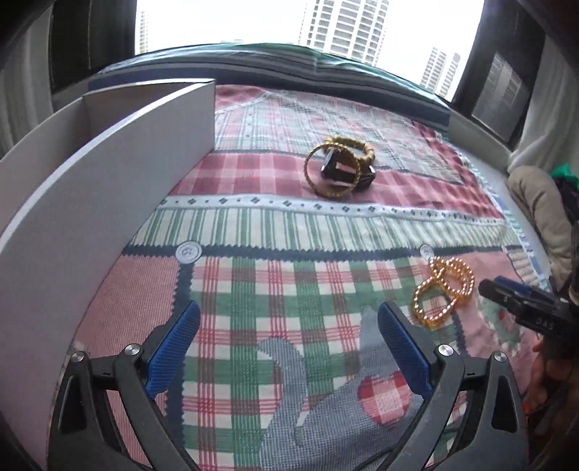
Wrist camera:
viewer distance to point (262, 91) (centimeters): 43.6
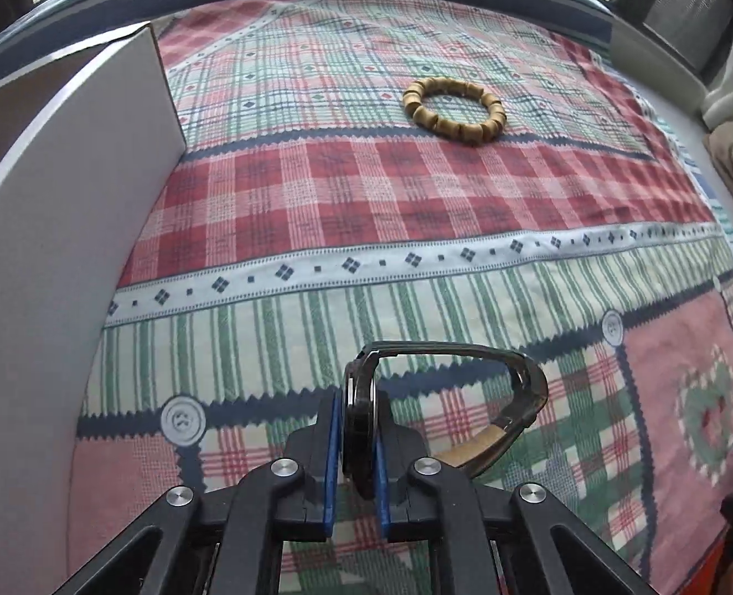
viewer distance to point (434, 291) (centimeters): 17.1
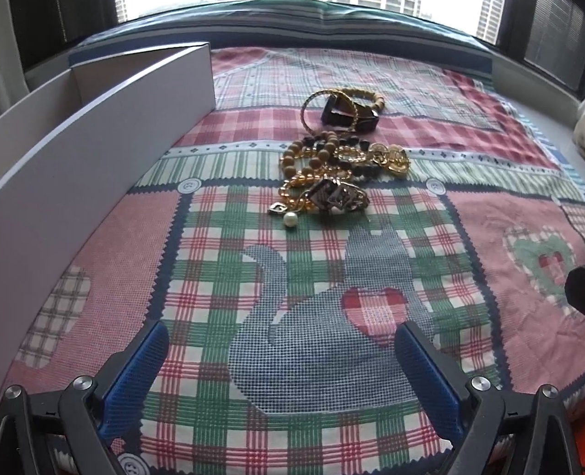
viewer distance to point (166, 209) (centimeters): 22.9
